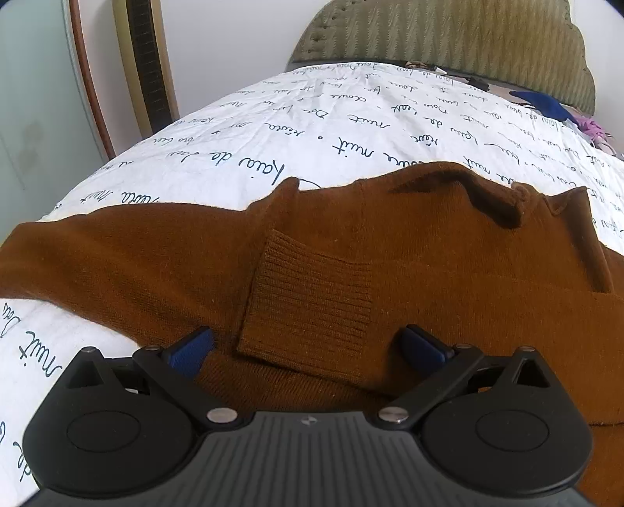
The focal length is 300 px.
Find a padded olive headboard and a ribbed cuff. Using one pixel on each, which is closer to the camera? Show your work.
Padded olive headboard: at (360, 32), depth: about 76.2 cm
Ribbed cuff: at (308, 310), depth: about 13.6 cm
Depths: 13.6 < 76.2
Answer: ribbed cuff
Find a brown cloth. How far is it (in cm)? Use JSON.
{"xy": [304, 284], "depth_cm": 14.4}
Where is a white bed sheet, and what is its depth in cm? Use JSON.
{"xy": [326, 125], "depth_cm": 26.7}
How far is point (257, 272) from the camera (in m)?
0.144
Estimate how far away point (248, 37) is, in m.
0.744
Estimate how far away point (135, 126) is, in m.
0.850
